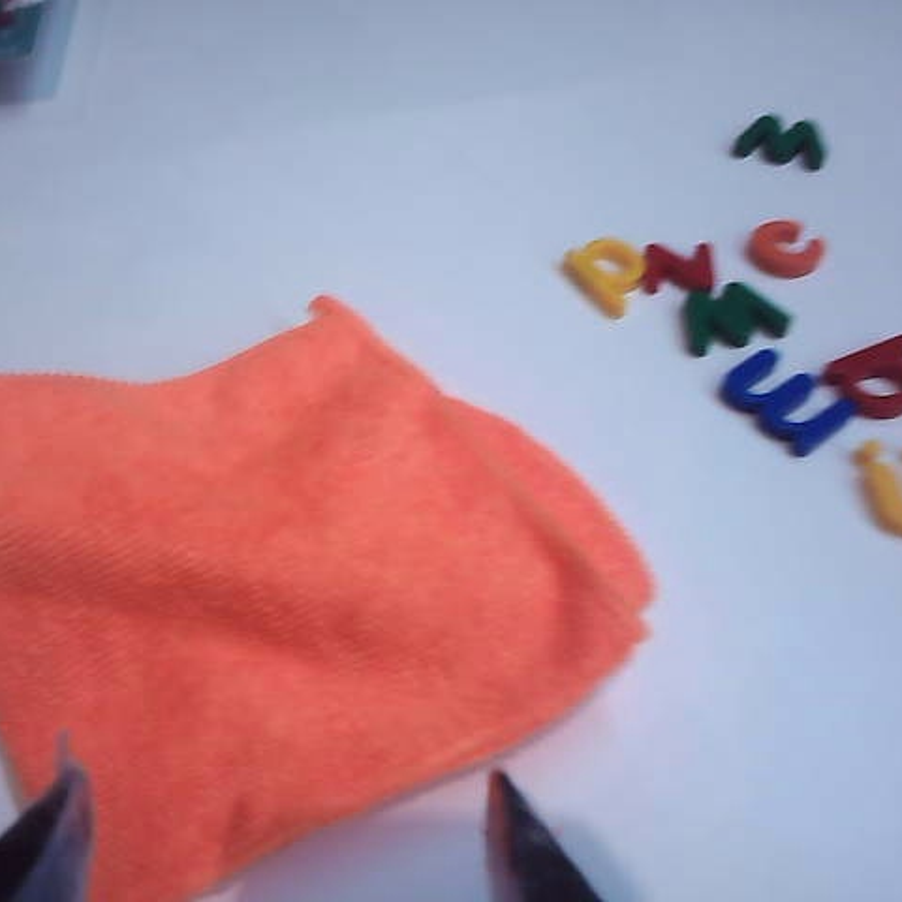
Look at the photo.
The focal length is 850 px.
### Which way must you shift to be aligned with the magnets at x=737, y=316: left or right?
right

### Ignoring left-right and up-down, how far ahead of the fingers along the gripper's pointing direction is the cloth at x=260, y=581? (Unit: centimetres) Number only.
9.3

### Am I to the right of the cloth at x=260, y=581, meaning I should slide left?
yes

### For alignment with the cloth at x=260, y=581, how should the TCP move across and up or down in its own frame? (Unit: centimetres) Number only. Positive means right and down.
[-1.8, 5.0]

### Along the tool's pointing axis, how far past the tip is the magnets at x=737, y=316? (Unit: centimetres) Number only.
20.3

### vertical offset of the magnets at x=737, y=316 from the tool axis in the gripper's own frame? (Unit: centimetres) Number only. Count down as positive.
2.8

